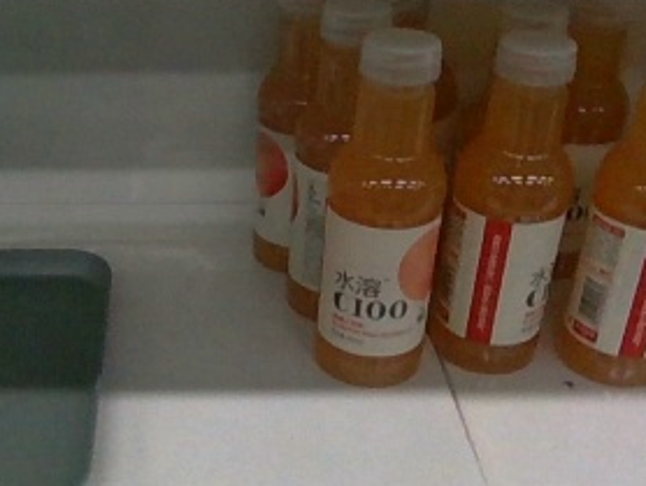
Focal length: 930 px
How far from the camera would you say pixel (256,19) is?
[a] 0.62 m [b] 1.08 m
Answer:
a
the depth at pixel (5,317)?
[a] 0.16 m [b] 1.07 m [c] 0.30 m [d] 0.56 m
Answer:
d
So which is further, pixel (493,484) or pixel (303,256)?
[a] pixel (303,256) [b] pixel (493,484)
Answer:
a
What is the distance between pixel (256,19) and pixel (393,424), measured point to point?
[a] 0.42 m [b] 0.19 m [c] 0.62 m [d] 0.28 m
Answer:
d
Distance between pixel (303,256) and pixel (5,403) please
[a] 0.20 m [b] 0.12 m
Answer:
a
